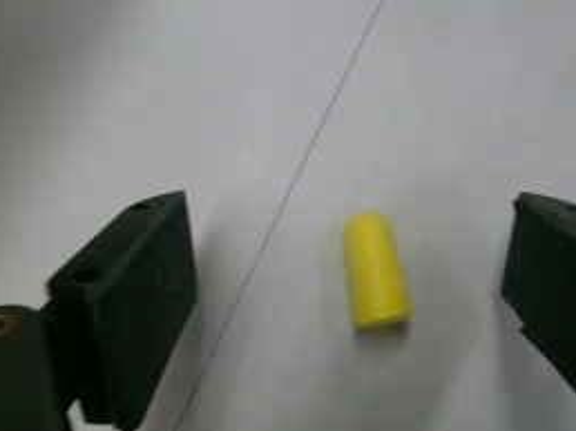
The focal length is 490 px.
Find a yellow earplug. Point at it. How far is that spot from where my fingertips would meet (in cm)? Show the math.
Where the fingertips would meet: at (338, 247), depth ≈ 10.8 cm
Yellow earplug: at (380, 302), depth ≈ 9.8 cm
Ahead = object depth − fingertip depth = 9.8 − 10.8 = -1.0 cm
Right of the fingertips ≈ 0.8 cm
Down from the fingertips ≈ 1.2 cm
Distance = √(ahead² + right² + down²) = √((-1.0)² + 0.8² + 1.2²) = 1.8 cm
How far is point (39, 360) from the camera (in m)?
0.058
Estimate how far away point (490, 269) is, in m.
0.113
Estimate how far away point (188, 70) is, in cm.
12.0
